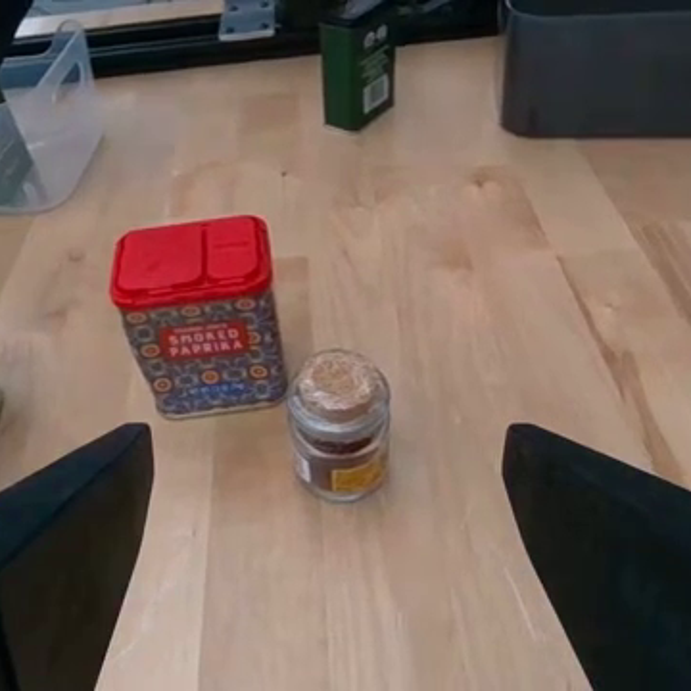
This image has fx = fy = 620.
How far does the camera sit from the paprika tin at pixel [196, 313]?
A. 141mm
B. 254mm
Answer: B.
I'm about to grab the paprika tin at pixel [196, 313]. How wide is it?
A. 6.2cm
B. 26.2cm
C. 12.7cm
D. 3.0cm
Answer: A.
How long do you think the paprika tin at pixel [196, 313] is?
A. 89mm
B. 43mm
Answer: A.
